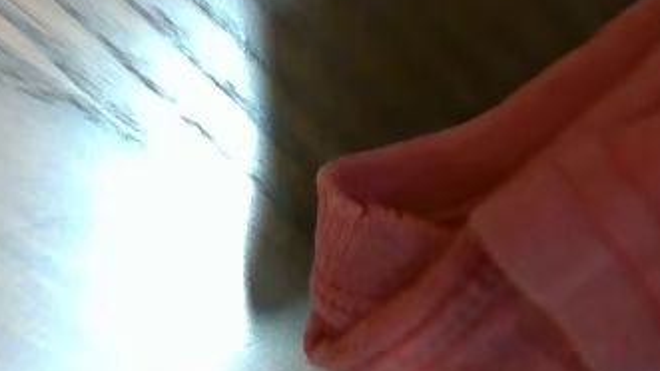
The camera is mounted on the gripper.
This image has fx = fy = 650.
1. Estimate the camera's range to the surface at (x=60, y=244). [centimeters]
About 11.0 centimeters.
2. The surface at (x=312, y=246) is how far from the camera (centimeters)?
10.5 centimeters or so.
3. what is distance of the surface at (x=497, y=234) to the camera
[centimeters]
About 8.2 centimeters.
